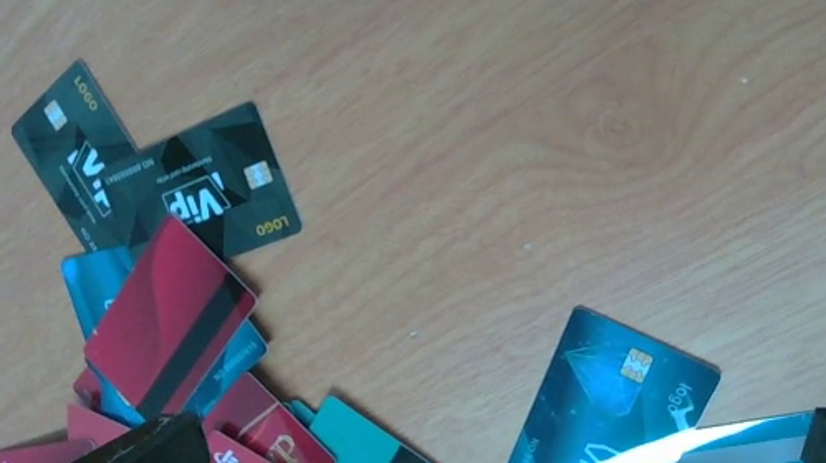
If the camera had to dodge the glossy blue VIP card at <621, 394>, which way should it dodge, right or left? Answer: Left.
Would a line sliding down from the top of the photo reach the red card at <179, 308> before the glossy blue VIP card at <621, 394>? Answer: Yes.
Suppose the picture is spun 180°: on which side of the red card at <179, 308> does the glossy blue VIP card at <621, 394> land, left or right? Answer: Left.
